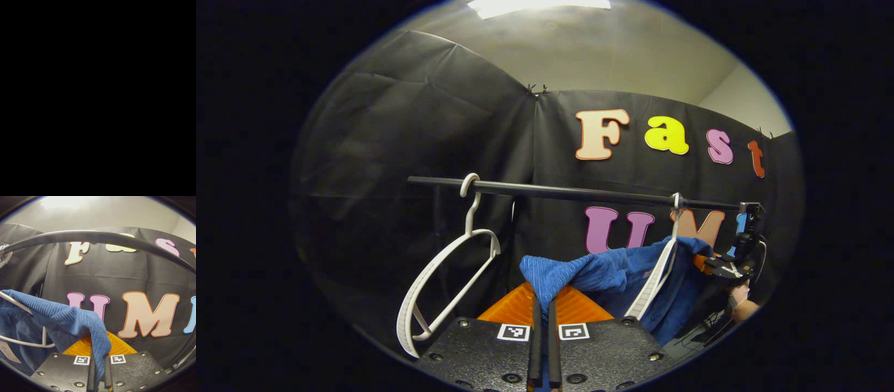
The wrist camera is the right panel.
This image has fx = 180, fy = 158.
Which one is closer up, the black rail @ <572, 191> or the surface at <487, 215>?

It's the black rail @ <572, 191>.

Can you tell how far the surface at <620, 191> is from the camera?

Looks like 72.4 cm.

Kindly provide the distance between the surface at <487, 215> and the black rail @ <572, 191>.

Somewhere around 56.9 cm.

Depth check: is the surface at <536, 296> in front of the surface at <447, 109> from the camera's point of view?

Yes

